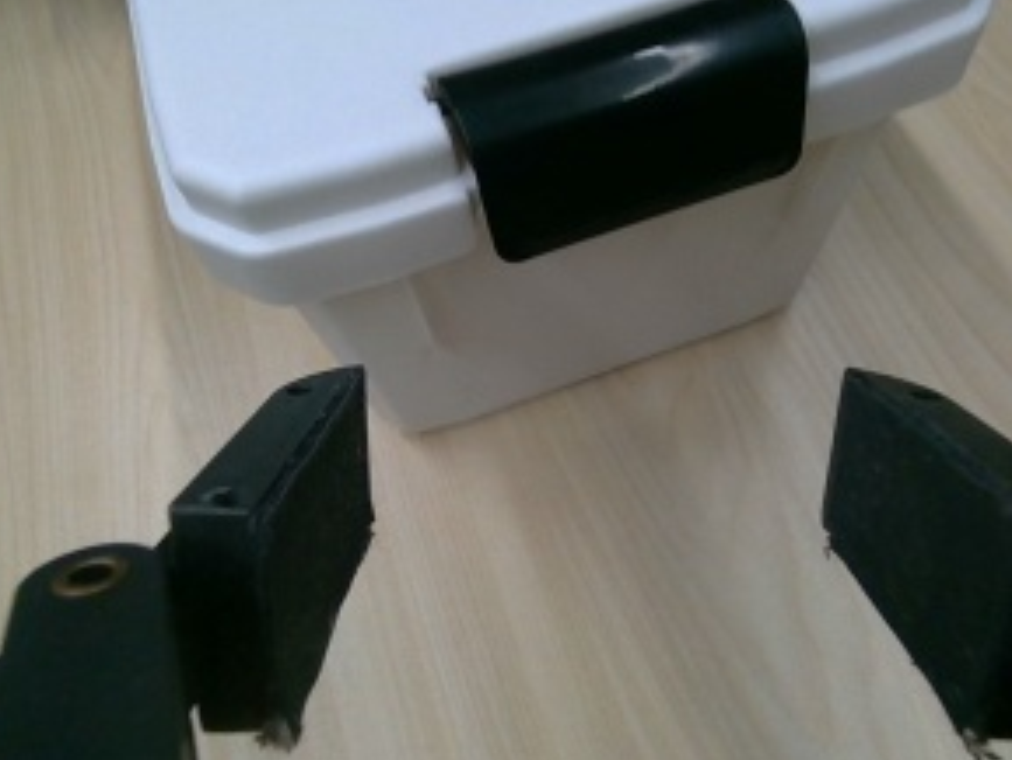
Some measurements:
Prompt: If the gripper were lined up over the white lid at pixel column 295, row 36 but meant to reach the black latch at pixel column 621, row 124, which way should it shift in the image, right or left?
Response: right

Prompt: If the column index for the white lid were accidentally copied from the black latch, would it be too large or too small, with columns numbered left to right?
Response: too large

